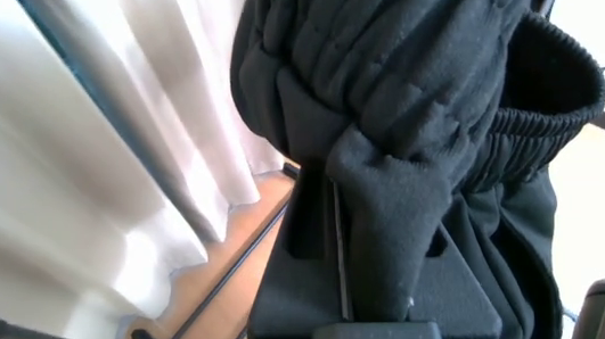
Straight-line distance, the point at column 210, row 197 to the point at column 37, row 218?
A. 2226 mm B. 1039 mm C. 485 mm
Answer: C
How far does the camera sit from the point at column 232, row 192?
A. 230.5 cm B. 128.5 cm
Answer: B
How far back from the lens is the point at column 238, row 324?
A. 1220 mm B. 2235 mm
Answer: A
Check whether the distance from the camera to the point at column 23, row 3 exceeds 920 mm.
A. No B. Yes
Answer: A
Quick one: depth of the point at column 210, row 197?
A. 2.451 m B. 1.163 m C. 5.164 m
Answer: B
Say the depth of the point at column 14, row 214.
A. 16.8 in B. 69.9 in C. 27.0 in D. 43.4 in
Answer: C
